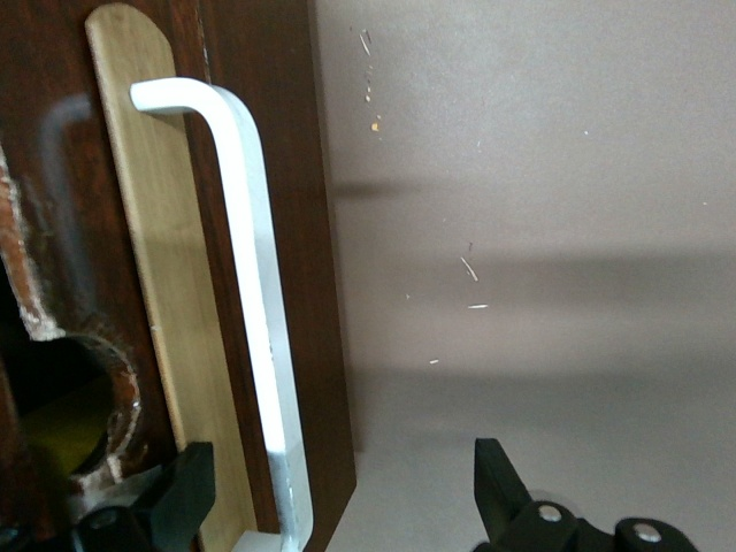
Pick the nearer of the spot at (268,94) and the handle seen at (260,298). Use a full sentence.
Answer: In the depth comparison of the spot at (268,94) and the handle seen at (260,298), the closer one is the handle seen at (260,298).
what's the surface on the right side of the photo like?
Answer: plain greyish, with small bits of debris
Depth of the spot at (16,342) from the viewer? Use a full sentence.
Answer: The spot at (16,342) sits 14.1 centimetres from the camera.
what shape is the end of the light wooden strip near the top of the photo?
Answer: it's rounded.
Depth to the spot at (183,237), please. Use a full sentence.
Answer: In camera coordinates, the spot at (183,237) has a depth of 13.5 centimetres.
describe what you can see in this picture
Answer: a white handle is mounted on a light wooden strip against dark reddish-brown wood, which has a rough-edged hole cut in it on the left. to the right is a plain greyish surface with shadows and a few small scraps on it. black gripper parts poke in at the bottom.
